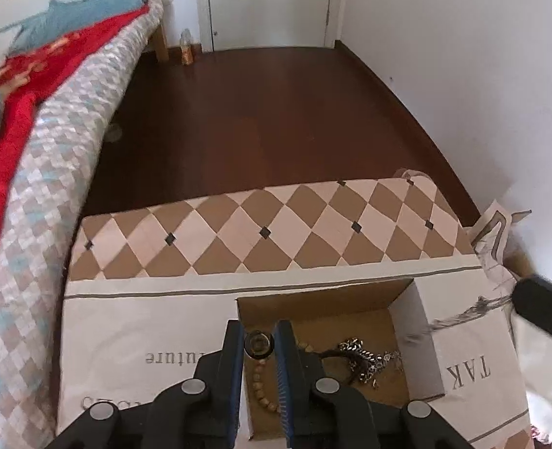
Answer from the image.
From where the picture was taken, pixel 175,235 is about 36.7 centimetres away.
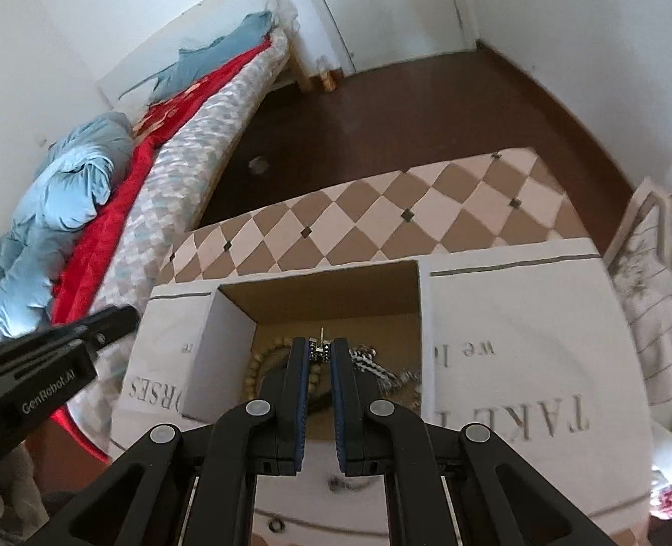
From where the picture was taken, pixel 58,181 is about 54.2 centimetres away.
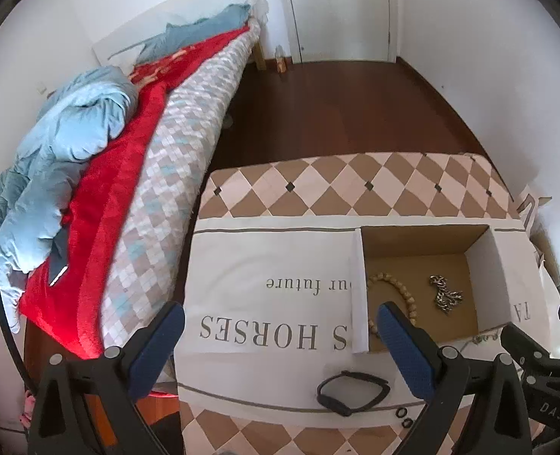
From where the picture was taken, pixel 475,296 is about 21.5 centimetres away.
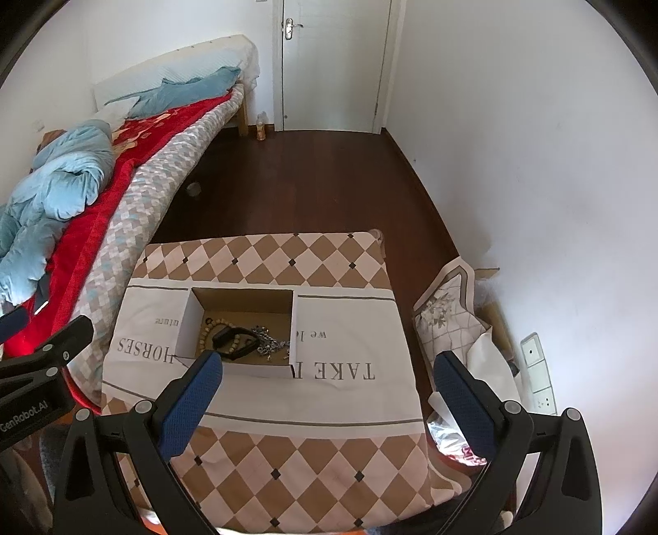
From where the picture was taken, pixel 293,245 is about 53.7 centimetres away.
